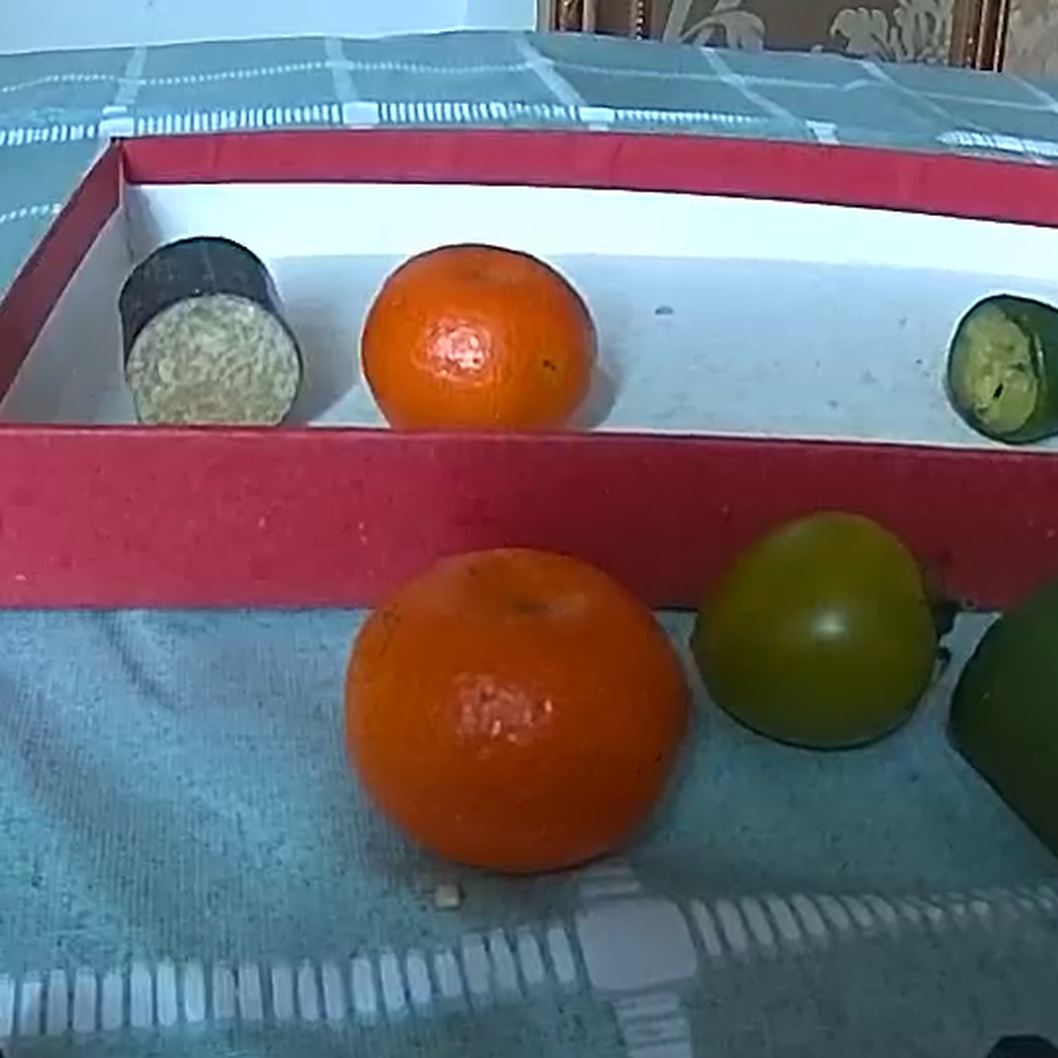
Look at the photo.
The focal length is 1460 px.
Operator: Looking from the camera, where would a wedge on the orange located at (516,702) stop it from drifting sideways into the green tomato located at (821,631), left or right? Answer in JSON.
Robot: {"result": "right"}
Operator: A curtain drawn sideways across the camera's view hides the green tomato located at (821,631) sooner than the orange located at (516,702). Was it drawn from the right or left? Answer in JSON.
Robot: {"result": "right"}
